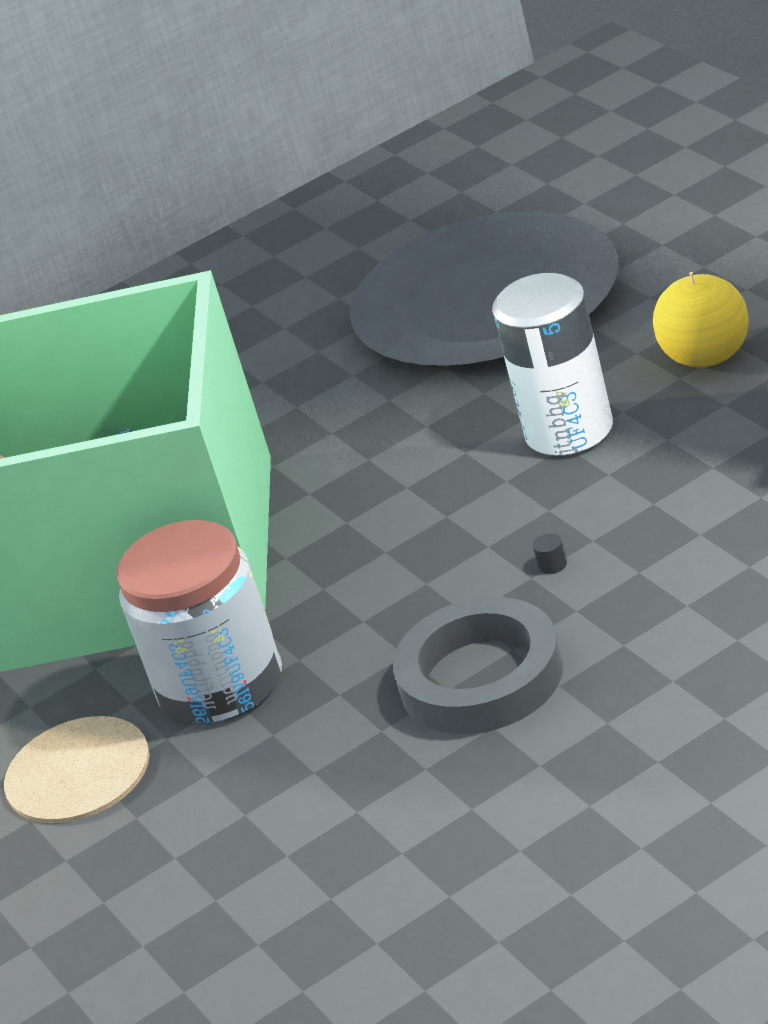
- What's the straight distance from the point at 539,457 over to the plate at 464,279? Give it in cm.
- Straight line: 27 cm.
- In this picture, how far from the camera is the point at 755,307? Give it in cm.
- 209 cm, roughly.
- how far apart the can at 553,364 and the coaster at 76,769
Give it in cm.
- roughly 44 cm
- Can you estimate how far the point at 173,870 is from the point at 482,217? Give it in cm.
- It comes to 74 cm.
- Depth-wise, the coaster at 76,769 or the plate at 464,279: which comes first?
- Pretty sure it's the coaster.
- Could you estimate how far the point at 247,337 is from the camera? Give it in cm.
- Its depth is about 223 cm.
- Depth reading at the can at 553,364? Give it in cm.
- Maybe 194 cm.
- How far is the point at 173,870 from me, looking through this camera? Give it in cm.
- The depth is 174 cm.
